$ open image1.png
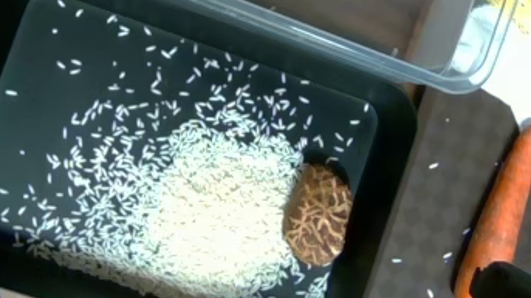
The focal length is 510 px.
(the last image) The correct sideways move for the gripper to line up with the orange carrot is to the right.
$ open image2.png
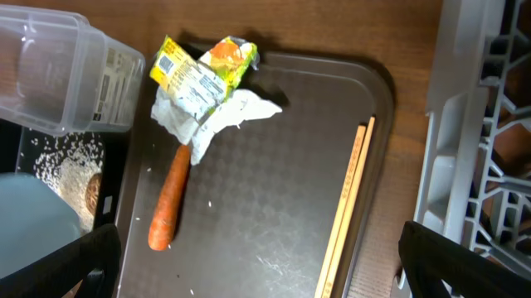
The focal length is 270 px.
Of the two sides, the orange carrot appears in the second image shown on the left.
